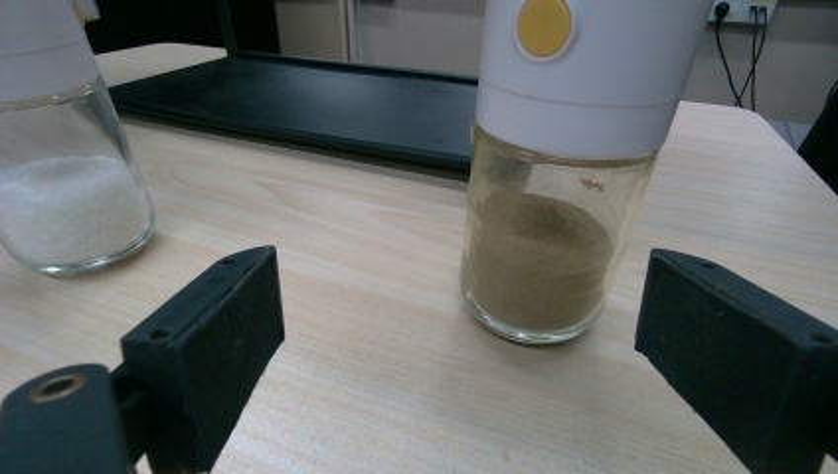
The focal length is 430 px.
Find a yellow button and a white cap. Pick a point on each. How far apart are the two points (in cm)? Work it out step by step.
Yellow button: at (548, 34), depth: about 10.5 cm
White cap: at (586, 64), depth: about 10.6 cm
Gap across the image: about 1.2 cm
Depth gap = 10.6 - 10.5 = 0.1 cm
Distance = sqrt(gap across the image^2 + depth gap^2) = sqrt(1.2^2 + 0.1^2) = 1.2 cm
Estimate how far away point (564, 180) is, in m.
0.12
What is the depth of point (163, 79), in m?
0.44
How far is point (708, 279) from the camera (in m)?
0.08
